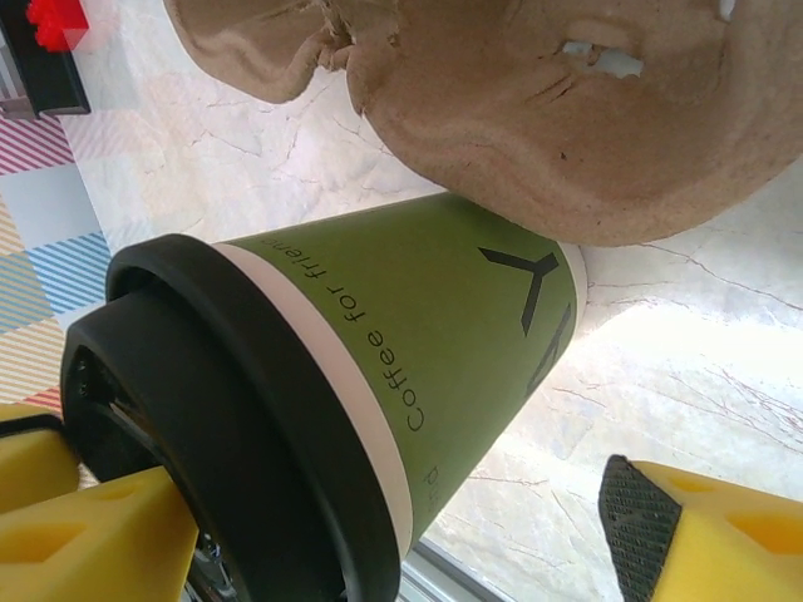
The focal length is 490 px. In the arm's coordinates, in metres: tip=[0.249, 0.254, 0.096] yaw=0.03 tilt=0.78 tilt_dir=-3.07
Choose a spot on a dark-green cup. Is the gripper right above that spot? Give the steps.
Dark-green cup: at (464, 326)
Spot straight below the gripper: (492, 415)
Offset right in the picture ≈ -0.005 m
Offset up in the picture ≈ 0.023 m
Picture right, in the arm's axes = (cos(yaw), sin(yaw)) = (cos(0.03), sin(0.03)) = (1.000, 0.030)
Picture up, in the arm's axes = (-sin(yaw), cos(yaw)) = (-0.030, 1.000)
Move = offset right × picture right + offset up × picture up = -0.005 × (1.000, 0.030) + 0.023 × (-0.030, 1.000) = (-0.006, 0.023) m
Target = tip + move = (0.249, 0.254) + (-0.006, 0.023) = (0.243, 0.277) m
Length of the move = √((-0.006)² + 0.023²) = 0.024 m
Lined up (within 0.02 m)? 0.024 ≥ 0.02, so no
